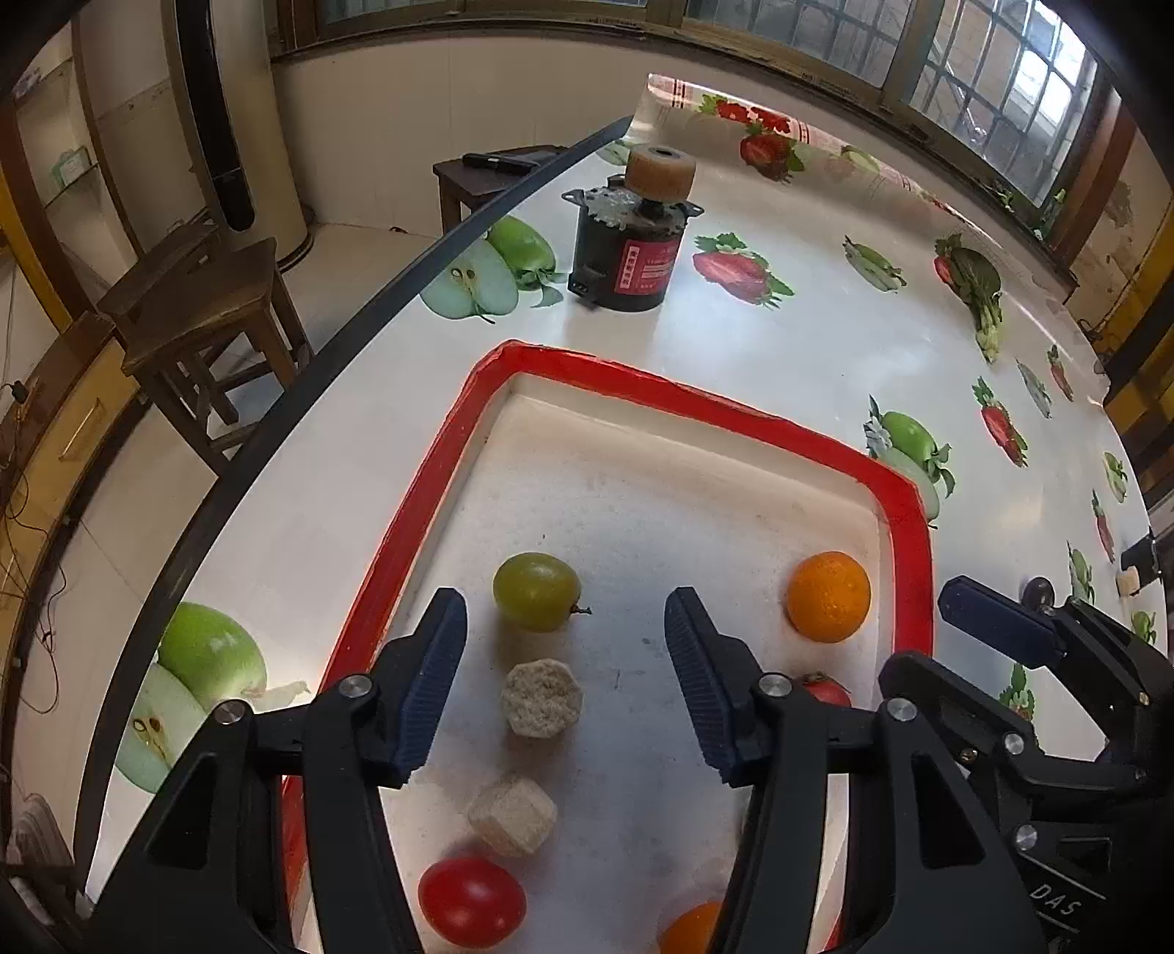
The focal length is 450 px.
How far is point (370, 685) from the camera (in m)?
0.08
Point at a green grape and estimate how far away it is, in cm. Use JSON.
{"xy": [536, 591], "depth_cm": 13.6}
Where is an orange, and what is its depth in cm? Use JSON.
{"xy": [828, 595], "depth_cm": 13.9}
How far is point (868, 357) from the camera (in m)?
0.25
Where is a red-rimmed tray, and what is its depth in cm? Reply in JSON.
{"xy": [456, 456], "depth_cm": 16.4}
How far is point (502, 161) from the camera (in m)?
0.89
